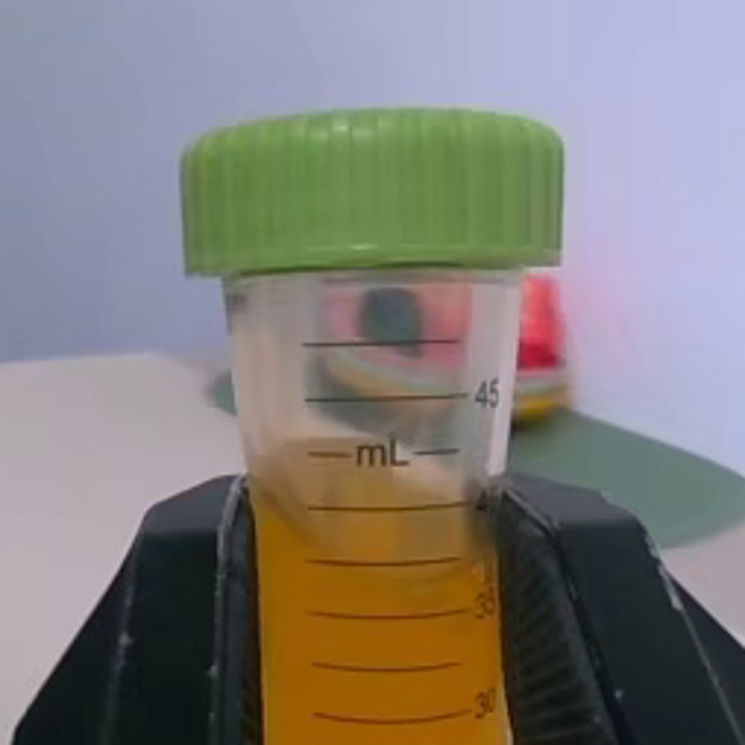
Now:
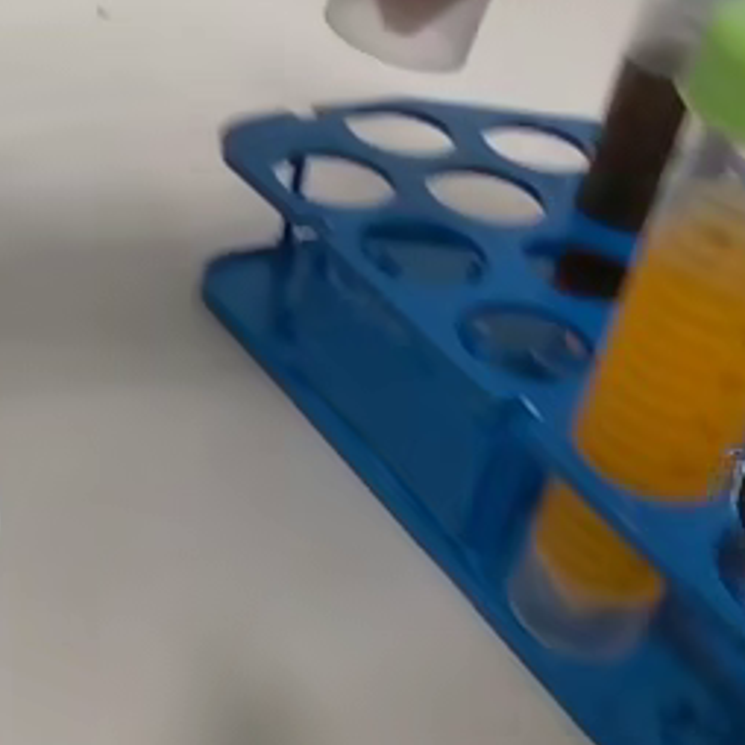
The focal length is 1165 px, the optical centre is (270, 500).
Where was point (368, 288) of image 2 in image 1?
out of view
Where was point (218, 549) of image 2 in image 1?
out of view
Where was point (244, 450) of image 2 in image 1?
out of view
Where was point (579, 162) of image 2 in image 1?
out of view
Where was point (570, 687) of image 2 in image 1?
out of view
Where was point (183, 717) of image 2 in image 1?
out of view
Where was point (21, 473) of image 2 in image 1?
out of view
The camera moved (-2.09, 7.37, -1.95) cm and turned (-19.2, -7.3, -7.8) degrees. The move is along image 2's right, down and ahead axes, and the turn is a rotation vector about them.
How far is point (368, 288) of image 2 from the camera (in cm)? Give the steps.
Same point in image 1: out of view, so can't triangulate
Estimated depth ≈ 23.2 cm
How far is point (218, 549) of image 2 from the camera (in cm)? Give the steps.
Same point in image 1: out of view, so can't triangulate
Estimated depth ≈ 23.0 cm
